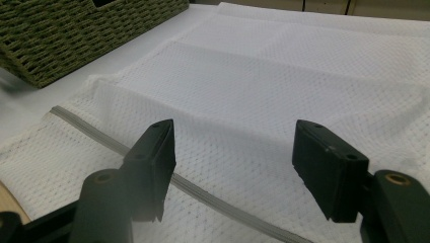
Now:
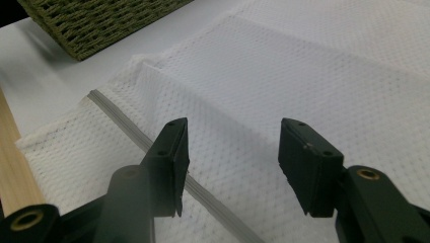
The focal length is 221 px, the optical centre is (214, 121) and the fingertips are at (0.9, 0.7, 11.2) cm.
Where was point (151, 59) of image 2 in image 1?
[106, 78]
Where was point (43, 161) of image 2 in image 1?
[10, 168]
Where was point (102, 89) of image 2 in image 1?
[63, 104]
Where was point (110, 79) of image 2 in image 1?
[70, 96]
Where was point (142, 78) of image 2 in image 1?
[99, 93]
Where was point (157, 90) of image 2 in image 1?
[113, 100]
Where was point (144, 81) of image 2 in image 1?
[101, 95]
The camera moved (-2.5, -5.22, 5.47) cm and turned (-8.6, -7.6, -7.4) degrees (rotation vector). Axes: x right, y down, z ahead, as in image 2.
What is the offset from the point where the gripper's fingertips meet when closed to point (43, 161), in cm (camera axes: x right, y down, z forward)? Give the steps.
In image 1: (10, 168)
Lens distortion: small
With the camera's turn undone = (10, 168) rotated by (8.6, 7.6, 7.4) degrees = (59, 109)
Parallax in y = 109 - 161 = -52 px
Pixels from centre = 109 - 121 = -12 px
Depth = (focal length * move down - pixels from centre * move ahead) / parallax = (221 * (-5.22) - (-12) * 5.47) / (-52) = (-1153.62 - (-65.64)) / (-52) = -1087.98 / (-52) = 20.9 cm
Right of the camera ≈ -16.4 cm
Down from the camera ≈ 3.8 cm
From the fingertips = (right, down, depth) - fingertips = (-16.4, 3.8, 20.9) - (0.9, 0.7, 11.2) = (-17.3, 3.1, 9.7) cm
Would the fingertips close on that exact spot? no
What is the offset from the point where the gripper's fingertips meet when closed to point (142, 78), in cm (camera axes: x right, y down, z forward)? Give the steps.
In image 1: (99, 93)
Lens distortion: small
With the camera's turn undone = (99, 93) rotated by (8.6, 7.6, 7.4) degrees = (137, 48)
Parallax in y = 48 - 78 = -30 px
Pixels from centre = 48 - 121 = -73 px
Depth = (focal length * move down - pixels from centre * move ahead) / parallax = (221 * (-5.22) - (-73) * 5.47) / (-30) = (-1153.62 - (-399.31)) / (-30) = -754.31 / (-30) = 25.1 cm
Right of the camera = (x - centre x) * depth / focal length = (142 - 214) * 25.1 / 221 = -8.2 cm
Down from the camera = (y - centre y) * depth / focal length = (78 - 121) * 25.1 / 221 = -4.9 cm
From the fingertips = (right, down, depth) - fingertips = (-8.2, -4.9, 25.1) - (0.9, 0.7, 11.2) = (-9.1, -5.6, 13.9) cm
Would the fingertips close on that exact spot? no
